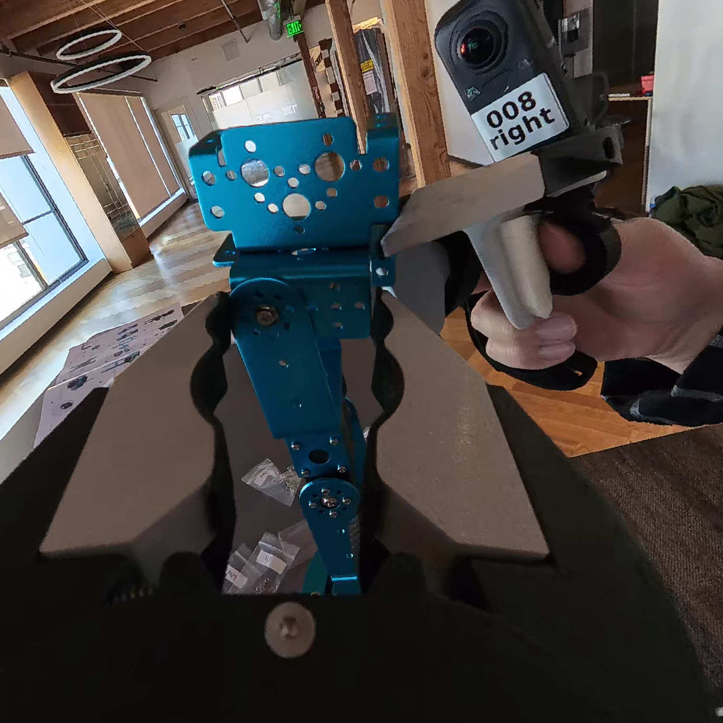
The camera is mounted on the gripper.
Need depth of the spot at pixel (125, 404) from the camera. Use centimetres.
About 8.3 cm
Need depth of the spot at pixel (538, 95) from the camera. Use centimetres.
About 21.4 cm
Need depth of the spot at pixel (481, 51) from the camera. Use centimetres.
About 20.8 cm
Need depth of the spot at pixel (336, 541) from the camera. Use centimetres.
About 19.9 cm
